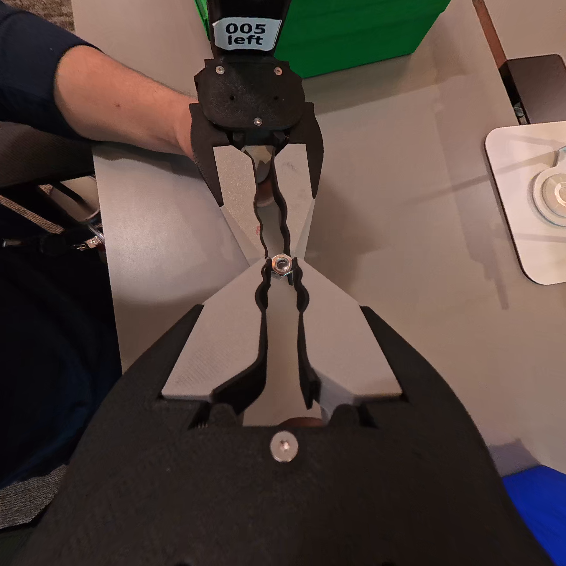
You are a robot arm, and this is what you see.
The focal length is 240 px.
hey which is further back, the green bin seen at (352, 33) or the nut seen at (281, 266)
the green bin
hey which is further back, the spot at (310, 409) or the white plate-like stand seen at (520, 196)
the white plate-like stand seen at (520, 196)
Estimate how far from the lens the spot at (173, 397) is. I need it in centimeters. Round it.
6 centimeters
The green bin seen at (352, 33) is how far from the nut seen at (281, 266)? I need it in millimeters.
325 millimeters
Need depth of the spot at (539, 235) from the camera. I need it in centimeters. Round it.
32 centimeters
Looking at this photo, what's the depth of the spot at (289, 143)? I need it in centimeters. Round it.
17 centimeters
